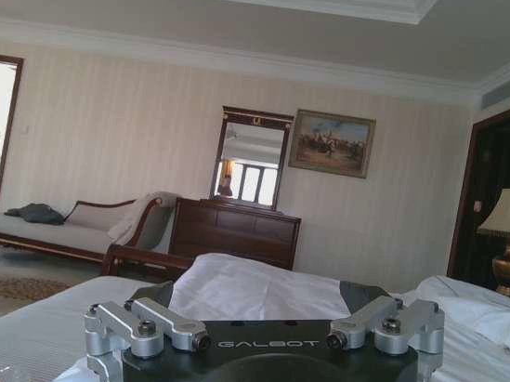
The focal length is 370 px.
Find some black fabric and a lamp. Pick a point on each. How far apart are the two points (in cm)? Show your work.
Black fabric: at (36, 213), depth ≈ 345.0 cm
Lamp: at (509, 220), depth ≈ 228.4 cm
Offset across the image ≈ 361.4 cm
Depth offset = 345.0 - 228.4 = 116.6 cm
Total distance = √(offset across the image² + depth offset²) = √(361.4² + 116.6²) = 379.7 cm
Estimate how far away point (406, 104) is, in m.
3.643
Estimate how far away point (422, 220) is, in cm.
361.1
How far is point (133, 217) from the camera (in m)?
3.248
